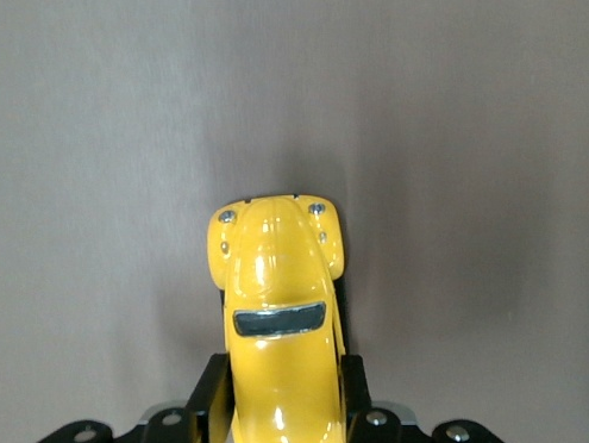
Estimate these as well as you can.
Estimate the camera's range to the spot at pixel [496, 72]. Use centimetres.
About 17.2 centimeters
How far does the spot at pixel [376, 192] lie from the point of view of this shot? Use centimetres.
About 17.6 centimeters
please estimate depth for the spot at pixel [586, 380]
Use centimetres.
About 19.0 centimeters
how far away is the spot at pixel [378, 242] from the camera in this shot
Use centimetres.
About 17.9 centimeters
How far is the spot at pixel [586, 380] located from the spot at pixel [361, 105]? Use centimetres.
About 14.9 centimeters
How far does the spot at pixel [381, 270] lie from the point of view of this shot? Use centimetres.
About 18.0 centimeters
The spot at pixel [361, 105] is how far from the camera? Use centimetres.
About 17.2 centimeters
